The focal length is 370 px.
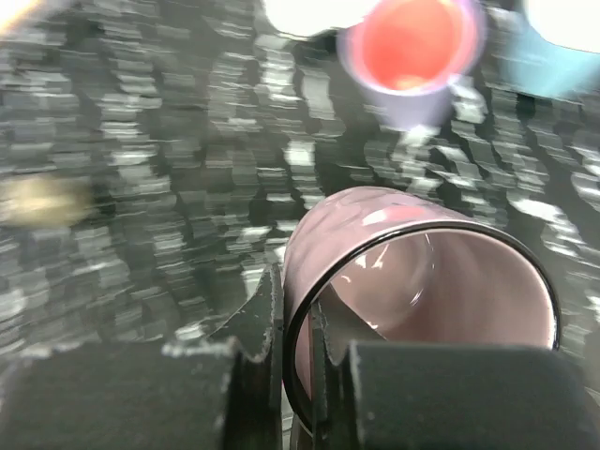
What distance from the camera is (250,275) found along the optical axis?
0.423 m

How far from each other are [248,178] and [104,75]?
280mm

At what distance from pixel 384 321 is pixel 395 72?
0.585ft

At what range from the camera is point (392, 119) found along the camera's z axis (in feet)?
1.233

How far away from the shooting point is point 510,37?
356mm

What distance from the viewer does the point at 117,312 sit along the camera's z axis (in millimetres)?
477

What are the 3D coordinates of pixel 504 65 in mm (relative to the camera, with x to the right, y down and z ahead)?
(197, -160, 355)

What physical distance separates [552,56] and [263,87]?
0.297 meters

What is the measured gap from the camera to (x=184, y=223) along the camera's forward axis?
0.455 meters

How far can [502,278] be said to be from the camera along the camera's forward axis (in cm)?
13.0

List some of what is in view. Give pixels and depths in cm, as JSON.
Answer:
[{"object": "mauve-pink cup", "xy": [412, 281], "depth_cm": 19.1}, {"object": "light blue cup", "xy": [548, 62], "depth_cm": 34.3}, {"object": "purple cup", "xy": [410, 47], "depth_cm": 26.6}]

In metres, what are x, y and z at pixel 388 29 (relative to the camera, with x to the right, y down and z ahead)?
(0.063, -0.149, 0.271)

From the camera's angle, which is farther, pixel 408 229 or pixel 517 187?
pixel 517 187

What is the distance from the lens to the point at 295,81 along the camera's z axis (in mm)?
422

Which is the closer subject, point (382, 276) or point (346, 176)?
point (382, 276)

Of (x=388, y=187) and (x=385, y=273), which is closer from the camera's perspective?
(x=385, y=273)

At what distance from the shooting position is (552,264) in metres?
0.332

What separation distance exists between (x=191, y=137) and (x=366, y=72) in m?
0.268
